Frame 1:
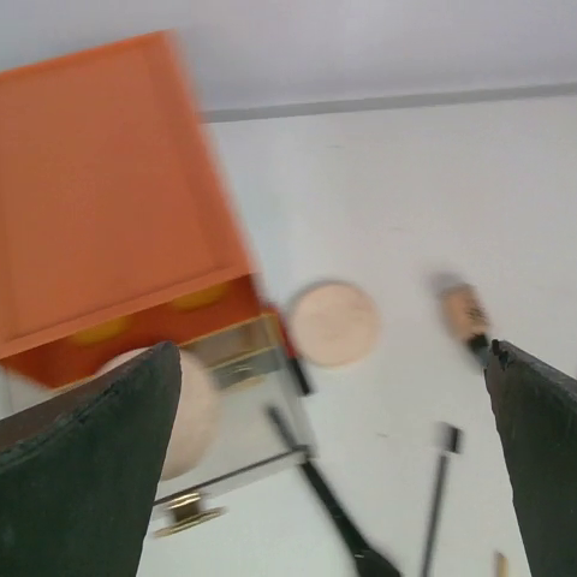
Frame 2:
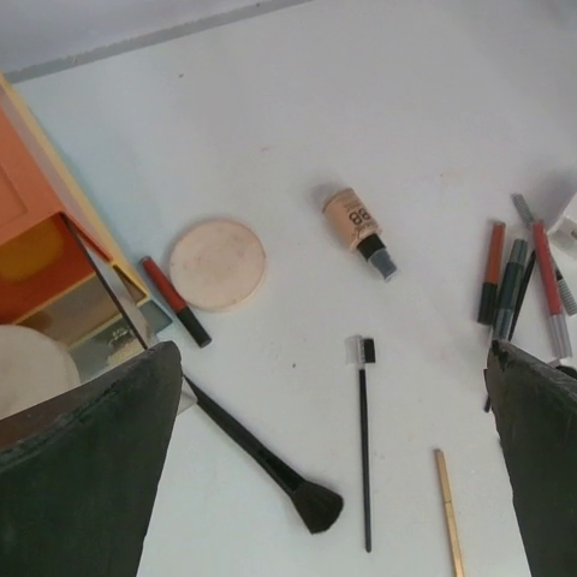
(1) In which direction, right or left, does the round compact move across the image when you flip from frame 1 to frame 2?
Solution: Left.
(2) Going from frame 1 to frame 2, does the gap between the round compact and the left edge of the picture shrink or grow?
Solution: Shrink.
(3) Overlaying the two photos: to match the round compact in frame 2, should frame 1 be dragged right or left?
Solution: Left.
